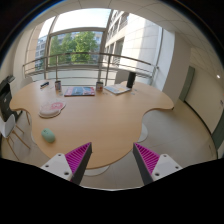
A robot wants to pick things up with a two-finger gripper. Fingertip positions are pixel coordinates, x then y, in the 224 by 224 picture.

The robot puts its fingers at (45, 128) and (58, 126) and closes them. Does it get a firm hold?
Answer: No

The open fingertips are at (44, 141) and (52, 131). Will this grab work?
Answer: Yes

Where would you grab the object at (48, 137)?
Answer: [[43, 140], [53, 131]]

